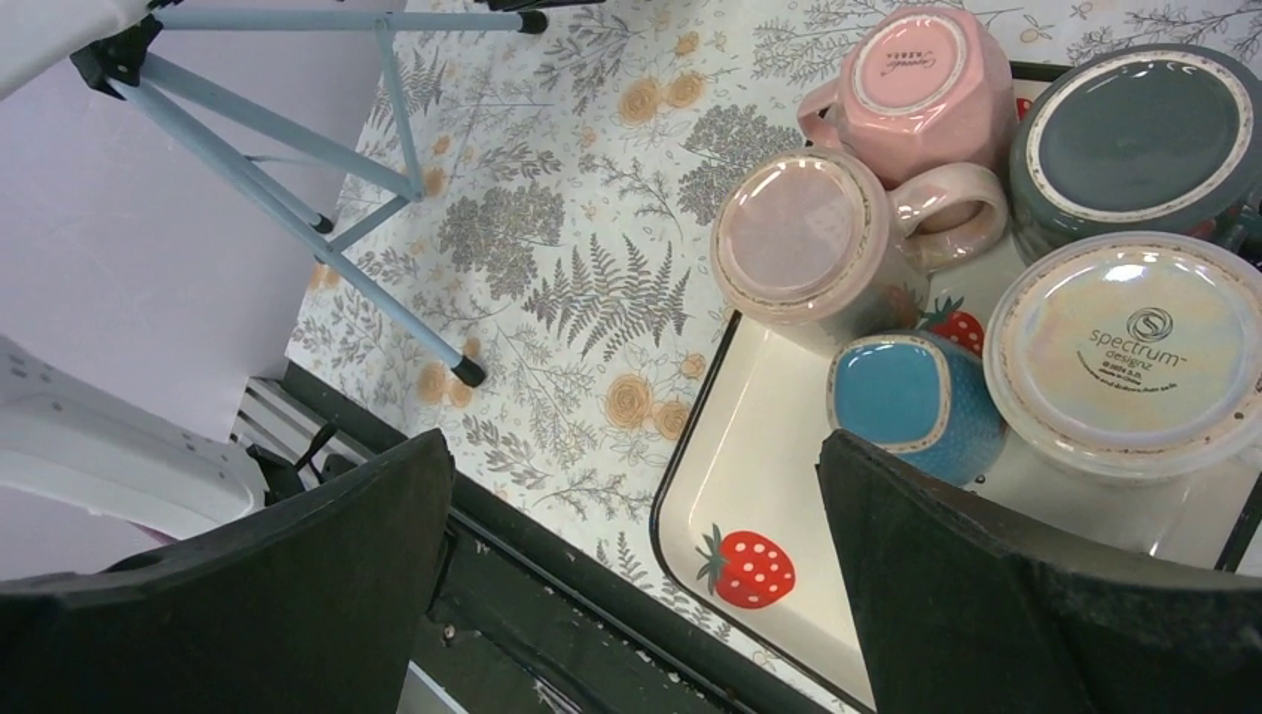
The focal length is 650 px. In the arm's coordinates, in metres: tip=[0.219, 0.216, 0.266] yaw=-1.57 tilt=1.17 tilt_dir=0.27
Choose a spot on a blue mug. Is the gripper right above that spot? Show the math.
Blue mug: pixel (908, 397)
Spot straight below the gripper: (890, 478)
Error right in the image ≈ 0.033 m
Error up in the image ≈ 0.029 m
Image right, in the arm's axes = (cos(yaw), sin(yaw)) = (cos(-1.57), sin(-1.57)) = (0.001, -1.000)
Image up, in the arm's axes = (-sin(yaw), cos(yaw)) = (1.000, 0.001)
Move = error right × image right + error up × image up = 0.033 × (0.001, -1.000) + 0.029 × (1.000, 0.001) = (0.029, -0.033) m
New position = tip + move = (0.219, 0.216) + (0.029, -0.033) = (0.248, 0.183) m
Distance to move = √(0.029² + (-0.033)²) = 0.044 m
Lined up (within 0.02 m)? 0.044 ≥ 0.02, so no
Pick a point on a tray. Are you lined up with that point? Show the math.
Tray: pixel (738, 494)
Spot straight below the gripper: (890, 478)
Error right in the image ≈ -0.092 m
Error up in the image ≈ -0.007 m
Image right, in the arm's axes = (cos(yaw), sin(yaw)) = (cos(-1.57), sin(-1.57)) = (0.001, -1.000)
Image up, in the arm's axes = (-sin(yaw), cos(yaw)) = (1.000, 0.001)
Move = error right × image right + error up × image up = -0.092 × (0.001, -1.000) + (-0.007) × (1.000, 0.001) = (-0.007, 0.092) m
New position = tip + move = (0.219, 0.216) + (-0.007, 0.092) = (0.212, 0.308) m
Distance to move = √((-0.007)² + 0.092²) = 0.092 m
Lined up (within 0.02 m)? 0.092 ≥ 0.02, so no
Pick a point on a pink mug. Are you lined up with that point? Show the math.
Pink mug: pixel (917, 100)
Spot straight below the gripper: (890, 478)
Error right in the image ≈ 0.050 m
Error up in the image ≈ 0.155 m
Image right, in the arm's axes = (cos(yaw), sin(yaw)) = (cos(-1.57), sin(-1.57)) = (0.001, -1.000)
Image up, in the arm's axes = (-sin(yaw), cos(yaw)) = (1.000, 0.001)
Move = error right × image right + error up × image up = 0.050 × (0.001, -1.000) + 0.155 × (1.000, 0.001) = (0.155, -0.050) m
New position = tip + move = (0.219, 0.216) + (0.155, -0.050) = (0.374, 0.166) m
Distance to move = √(0.155² + (-0.050)²) = 0.163 m
Lined up (within 0.02 m)? 0.163 ≥ 0.02, so no
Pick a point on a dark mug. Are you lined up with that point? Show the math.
Dark mug: pixel (1137, 148)
Spot straight below the gripper: (890, 478)
Error right in the image ≈ 0.123 m
Error up in the image ≈ 0.121 m
Image right, in the arm's axes = (cos(yaw), sin(yaw)) = (cos(-1.57), sin(-1.57)) = (0.001, -1.000)
Image up, in the arm's axes = (-sin(yaw), cos(yaw)) = (1.000, 0.001)
Move = error right × image right + error up × image up = 0.123 × (0.001, -1.000) + 0.121 × (1.000, 0.001) = (0.121, -0.123) m
New position = tip + move = (0.219, 0.216) + (0.121, -0.123) = (0.340, 0.093) m
Distance to move = √(0.121² + (-0.123)²) = 0.173 m
Lined up (within 0.02 m)? 0.173 ≥ 0.02, so no
